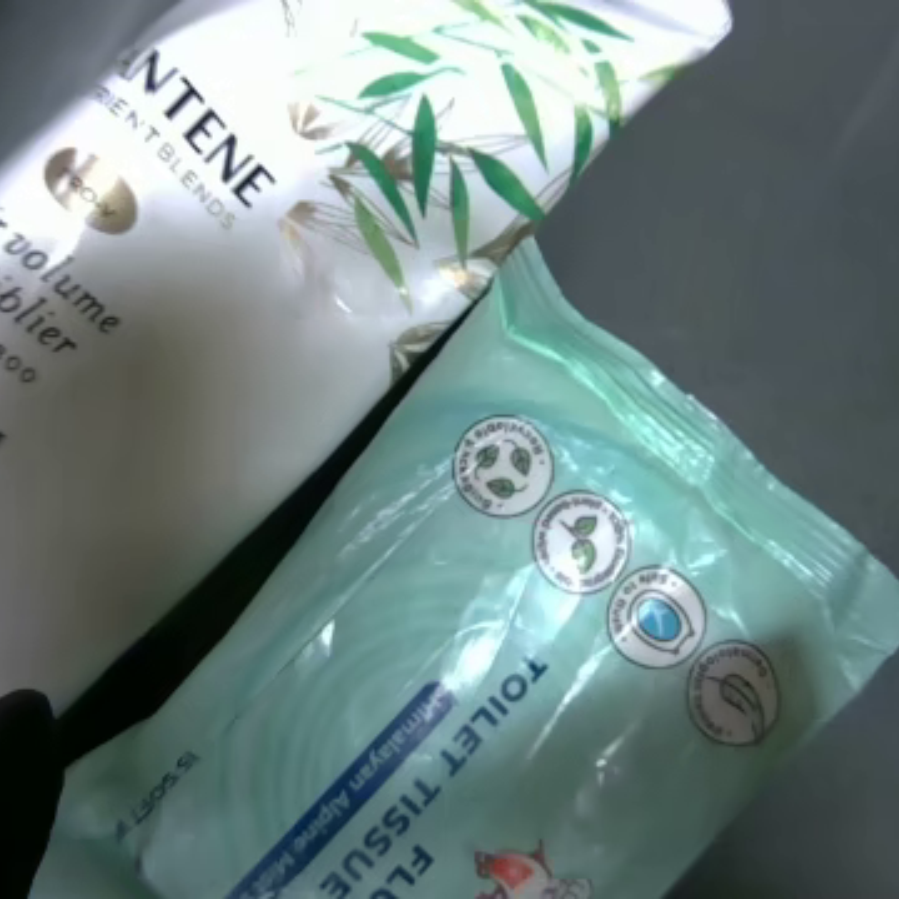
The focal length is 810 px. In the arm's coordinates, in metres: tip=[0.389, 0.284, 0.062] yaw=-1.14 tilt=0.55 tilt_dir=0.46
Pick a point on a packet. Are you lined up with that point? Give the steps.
Packet: at (143, 328)
Where the gripper would land: (474, 682)
Gap right in the picture ~ -0.041 m
Gap up in the picture ~ 0.049 m
Picture right, in the arm's axes = (cos(yaw), sin(yaw)) = (cos(-1.14), sin(-1.14)) = (0.418, -0.909)
Picture up, in the arm's axes = (-sin(yaw), cos(yaw)) = (0.909, 0.418)
Move = gap right * picture right + gap up * picture up = -0.041 * (0.418, -0.909) + 0.049 * (0.909, 0.418) = (0.027, 0.058) m
Target = tip + move = (0.389, 0.284) + (0.027, 0.058) = (0.416, 0.342) m
Length of the move = sqrt(0.027**2 + 0.058**2) = 0.064 m
Lined up (within 0.02 m)? 0.064 >= 0.02, so no
